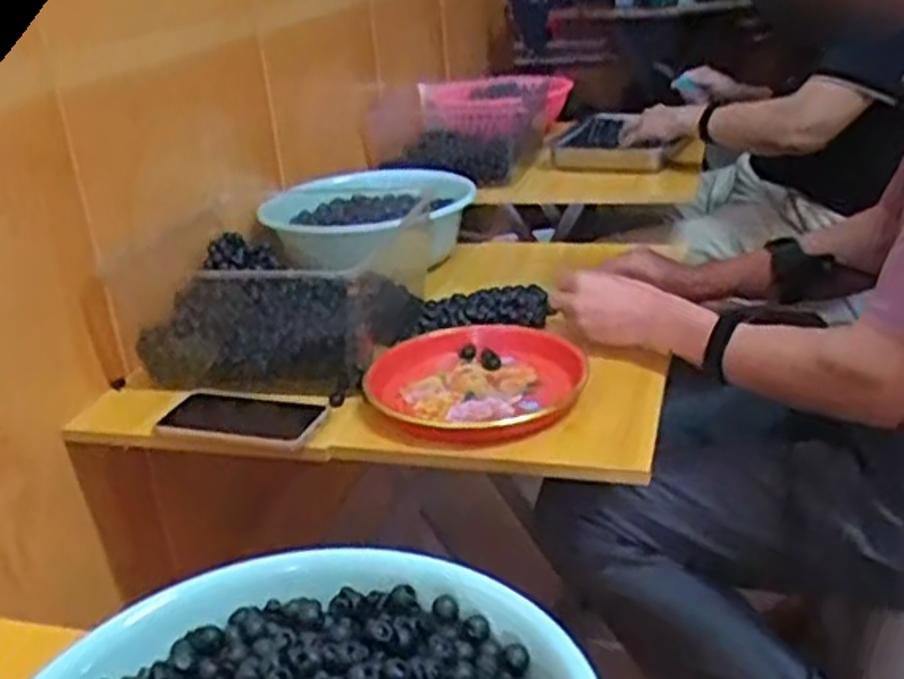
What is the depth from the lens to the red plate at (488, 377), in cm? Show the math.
Edge pixels: (363, 394), (588, 372)
Physical size across the view ≈ 22.9 cm
Apparent size = √((588 − 363)² + (394 − 372)²) = 226 px
Focal length ≈ 940 px
Distance = focal length × physical size ÷ apparent size = 940 × 22.9 ÷ 226 = 95.2 cm
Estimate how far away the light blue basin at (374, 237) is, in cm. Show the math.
Edge pixels: (256, 215), (461, 220)
Physical size across the view ≈ 28.1 cm
Apparent size = √((461 − 256)² + (220 − 215)²) = 205 px
Distance = focal length × physical size ÷ apparent size = 940 × 28.1 ÷ 205 = 128.8 cm
